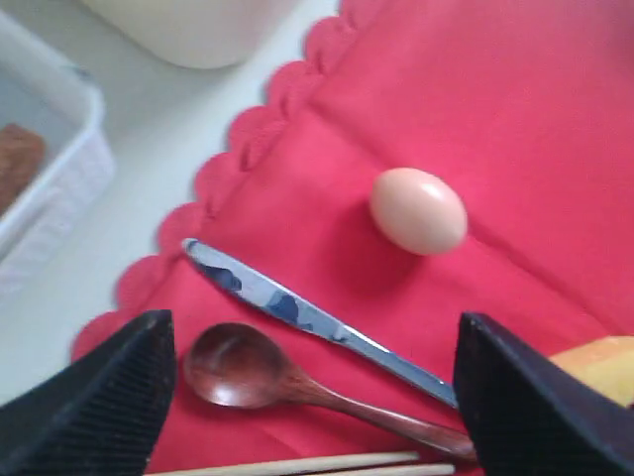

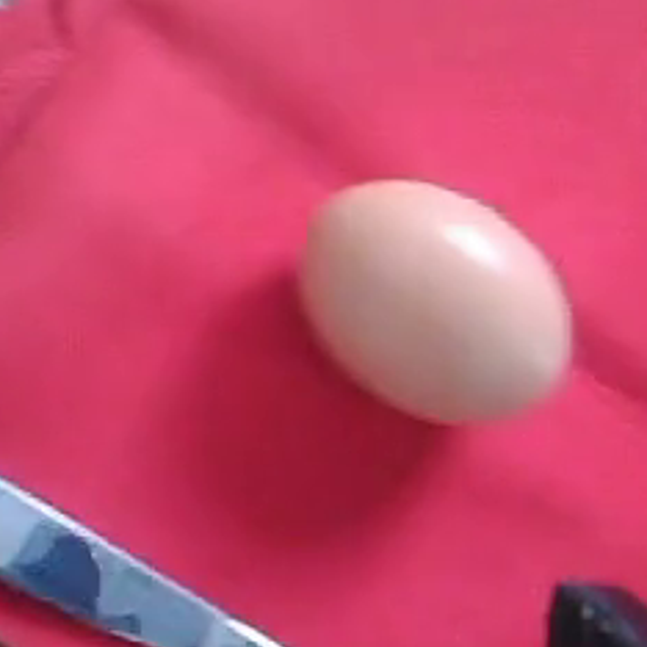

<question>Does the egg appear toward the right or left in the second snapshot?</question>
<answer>Right</answer>
